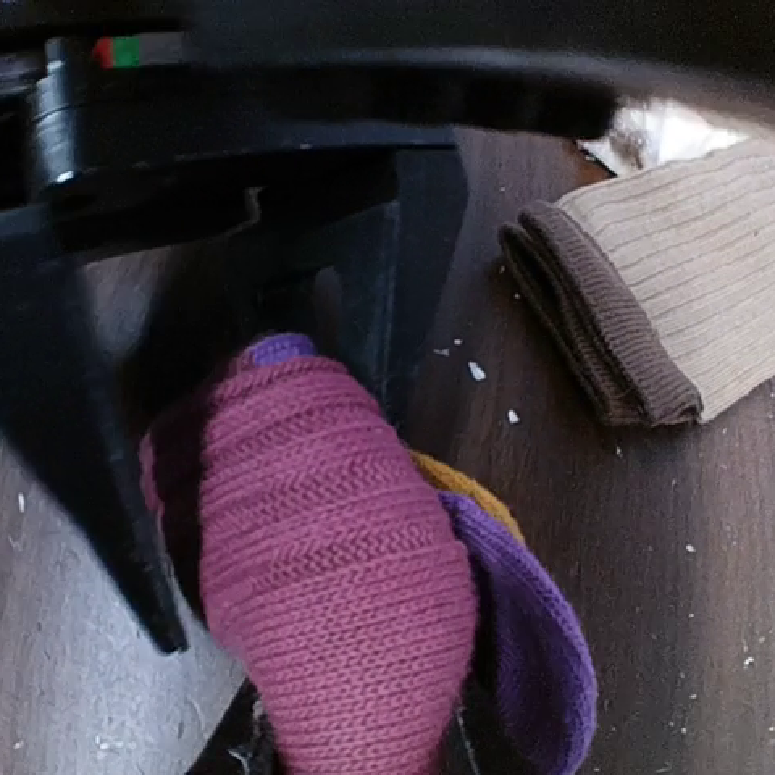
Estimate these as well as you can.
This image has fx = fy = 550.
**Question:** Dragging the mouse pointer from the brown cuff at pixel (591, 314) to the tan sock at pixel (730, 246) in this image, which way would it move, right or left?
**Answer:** right

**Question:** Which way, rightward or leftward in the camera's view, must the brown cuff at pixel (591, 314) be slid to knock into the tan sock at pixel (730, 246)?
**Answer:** rightward

